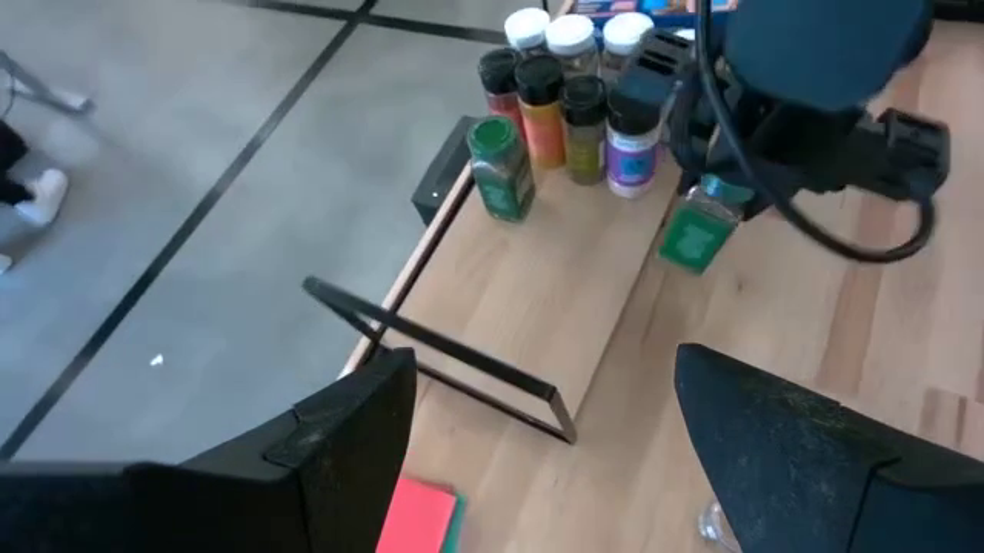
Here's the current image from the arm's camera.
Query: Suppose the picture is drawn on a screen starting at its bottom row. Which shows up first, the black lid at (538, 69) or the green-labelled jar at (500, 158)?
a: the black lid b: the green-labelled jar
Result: b
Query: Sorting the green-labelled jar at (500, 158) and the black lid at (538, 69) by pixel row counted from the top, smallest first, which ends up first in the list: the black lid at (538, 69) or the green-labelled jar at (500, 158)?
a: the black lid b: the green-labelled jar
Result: a
